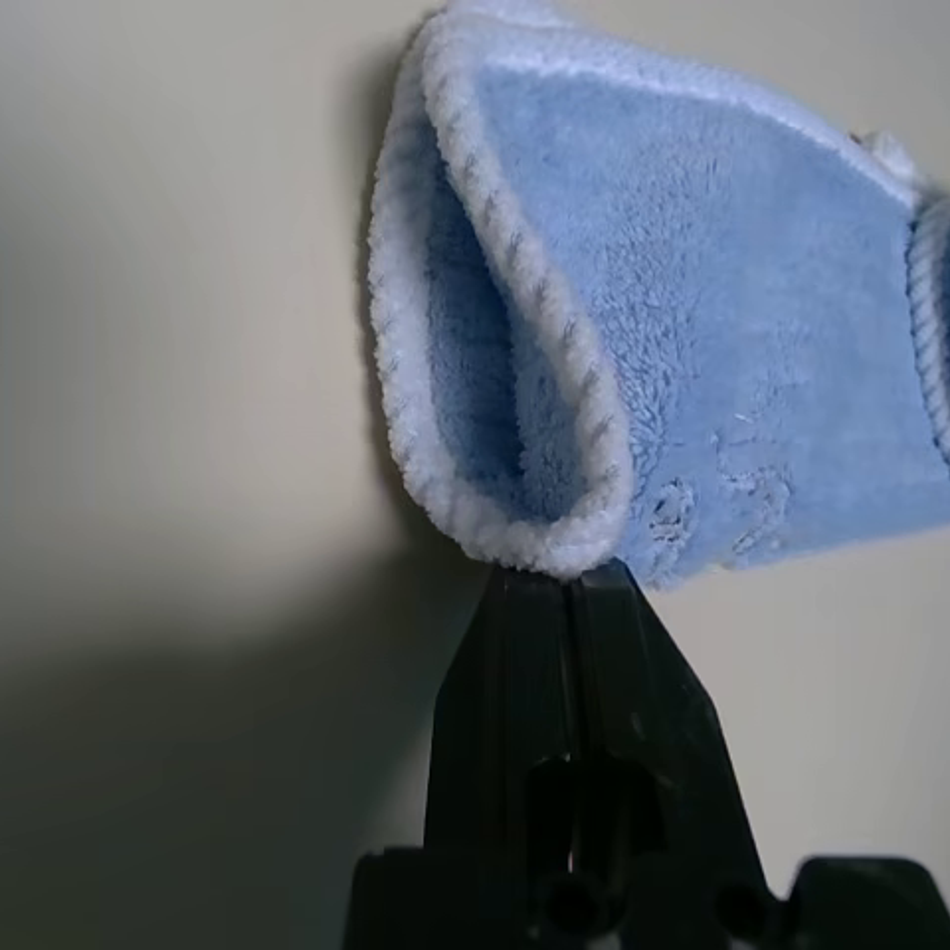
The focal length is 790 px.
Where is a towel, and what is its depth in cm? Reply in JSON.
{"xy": [691, 331], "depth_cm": 15.3}
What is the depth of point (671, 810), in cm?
7.0
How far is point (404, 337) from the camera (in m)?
0.118
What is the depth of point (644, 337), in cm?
14.5
